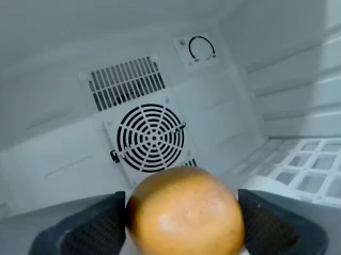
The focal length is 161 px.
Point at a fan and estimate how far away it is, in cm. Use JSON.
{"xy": [150, 137], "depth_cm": 18.3}
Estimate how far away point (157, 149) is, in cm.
18.6
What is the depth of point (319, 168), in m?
0.13
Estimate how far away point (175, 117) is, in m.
0.20
